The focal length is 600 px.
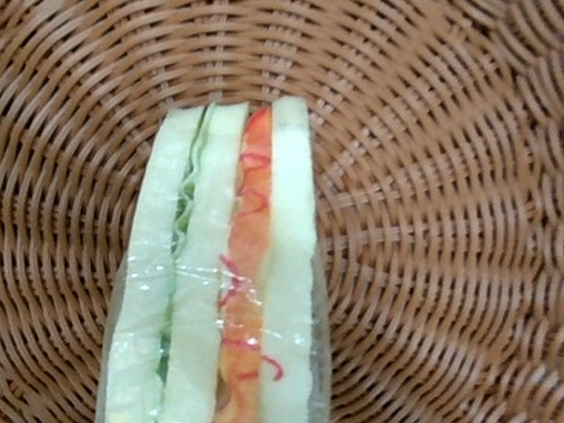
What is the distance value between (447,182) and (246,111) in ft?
0.240

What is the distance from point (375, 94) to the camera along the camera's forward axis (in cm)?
20.4

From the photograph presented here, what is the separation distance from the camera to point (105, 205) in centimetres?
21.1

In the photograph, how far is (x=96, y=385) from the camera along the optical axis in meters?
0.220

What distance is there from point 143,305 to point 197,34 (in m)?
0.102

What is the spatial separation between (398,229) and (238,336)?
0.086 metres

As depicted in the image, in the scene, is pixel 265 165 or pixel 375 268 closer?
pixel 265 165

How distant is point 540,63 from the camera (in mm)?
196

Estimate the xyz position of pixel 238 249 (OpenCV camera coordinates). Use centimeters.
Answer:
(-1.1, 1.0, 15.3)

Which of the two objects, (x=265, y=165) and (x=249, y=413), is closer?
(x=249, y=413)

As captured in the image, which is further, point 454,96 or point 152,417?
point 454,96

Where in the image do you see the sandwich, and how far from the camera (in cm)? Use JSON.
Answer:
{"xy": [217, 369], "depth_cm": 13.7}

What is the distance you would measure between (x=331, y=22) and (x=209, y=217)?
0.282ft

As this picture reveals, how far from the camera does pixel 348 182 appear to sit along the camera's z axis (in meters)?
0.208

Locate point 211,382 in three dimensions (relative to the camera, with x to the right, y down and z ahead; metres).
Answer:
(-0.016, 0.040, 0.135)

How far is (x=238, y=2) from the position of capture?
203mm

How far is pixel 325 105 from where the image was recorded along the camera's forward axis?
0.206 meters

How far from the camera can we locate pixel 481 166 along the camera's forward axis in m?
0.205
